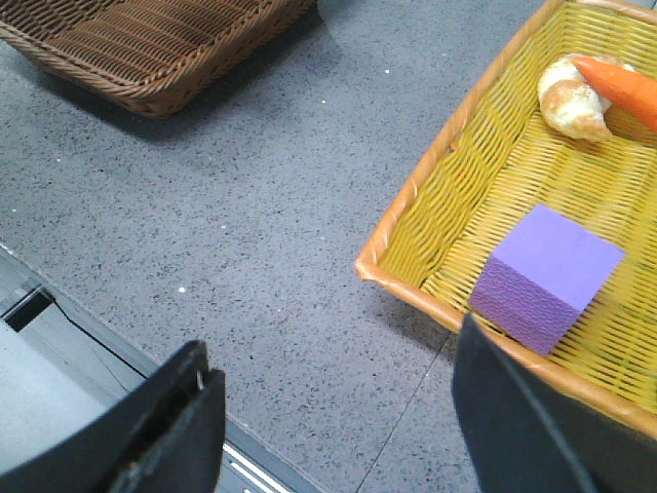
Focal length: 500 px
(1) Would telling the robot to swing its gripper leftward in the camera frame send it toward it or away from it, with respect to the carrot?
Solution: away from it
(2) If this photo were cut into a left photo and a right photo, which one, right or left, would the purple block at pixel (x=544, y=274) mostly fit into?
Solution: right
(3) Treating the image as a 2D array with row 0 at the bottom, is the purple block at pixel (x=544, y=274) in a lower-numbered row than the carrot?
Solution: yes
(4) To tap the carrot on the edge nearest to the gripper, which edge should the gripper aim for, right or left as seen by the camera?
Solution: left
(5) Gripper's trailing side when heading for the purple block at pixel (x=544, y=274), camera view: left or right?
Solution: left
